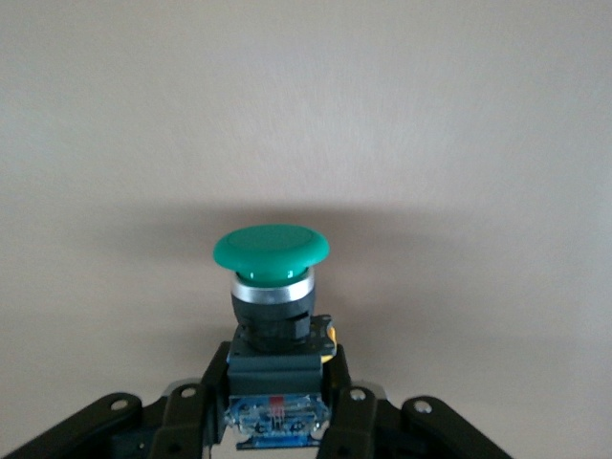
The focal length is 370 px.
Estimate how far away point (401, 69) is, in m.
0.182
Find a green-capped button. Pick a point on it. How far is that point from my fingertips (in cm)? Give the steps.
Where the fingertips would meet: pixel (284, 365), depth ≈ 16.4 cm
Green-capped button: pixel (269, 255), depth ≈ 12.0 cm
Ahead = object depth − fingertip depth = 12.0 − 16.4 = -4.4 cm
Right of the fingertips ≈ -0.2 cm
Down from the fingertips ≈ -5.2 cm
Total distance = √(ahead² + right² + down²) = √((-4.4)² + (-0.2)² + (-5.2)²) = 6.8 cm
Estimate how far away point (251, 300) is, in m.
0.121
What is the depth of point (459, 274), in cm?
19.5
